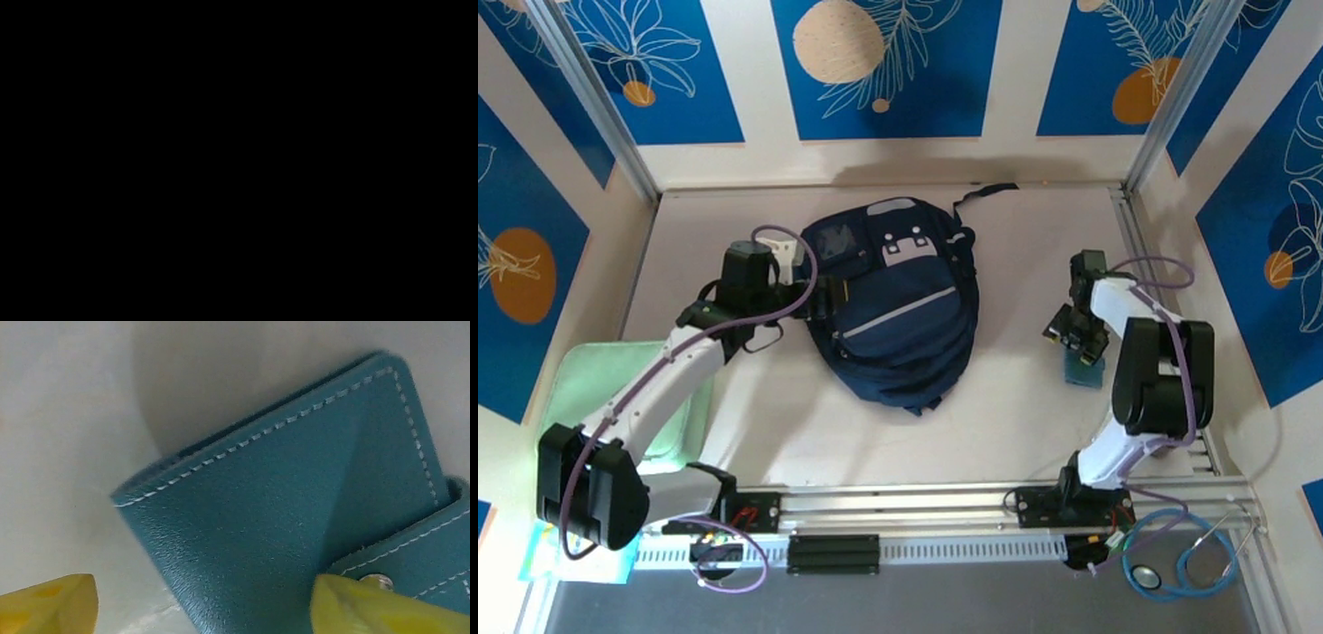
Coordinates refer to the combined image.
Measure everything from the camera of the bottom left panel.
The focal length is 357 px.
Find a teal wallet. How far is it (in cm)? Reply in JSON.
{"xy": [293, 548], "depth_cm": 9.2}
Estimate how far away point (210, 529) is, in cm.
9.0
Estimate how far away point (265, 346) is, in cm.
8.8
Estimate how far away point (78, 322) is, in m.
0.086
